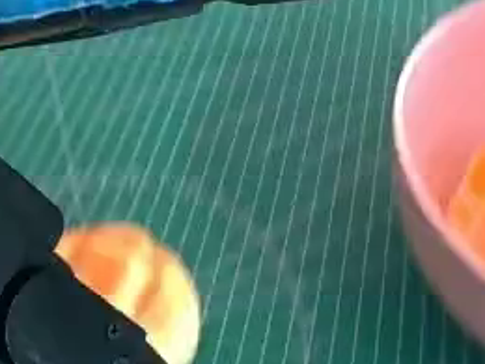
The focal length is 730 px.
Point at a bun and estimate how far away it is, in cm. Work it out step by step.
Position in the image: (135, 292)
Endpoints: (88, 226), (198, 337)
Size in the image = sqrt((198 - 88)^2 + (337 - 226)^2) = 156 px
True size: about 6.5 cm
Depth = focal length * true size / size in the image = 730 * 6.5 / 156 = 30.4 cm
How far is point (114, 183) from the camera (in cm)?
37.1
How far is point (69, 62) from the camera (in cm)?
42.6
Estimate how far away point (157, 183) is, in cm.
37.2
